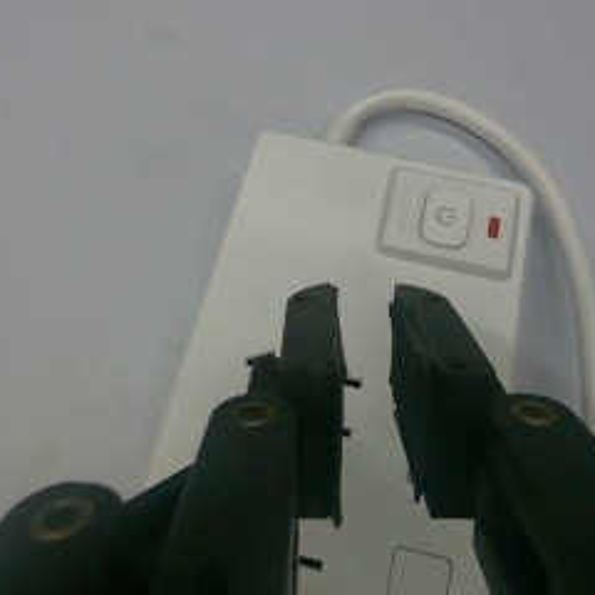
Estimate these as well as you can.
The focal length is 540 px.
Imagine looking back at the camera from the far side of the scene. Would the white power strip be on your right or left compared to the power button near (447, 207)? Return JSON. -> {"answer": "right"}
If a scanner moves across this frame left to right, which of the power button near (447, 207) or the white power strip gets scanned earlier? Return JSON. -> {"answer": "the white power strip"}
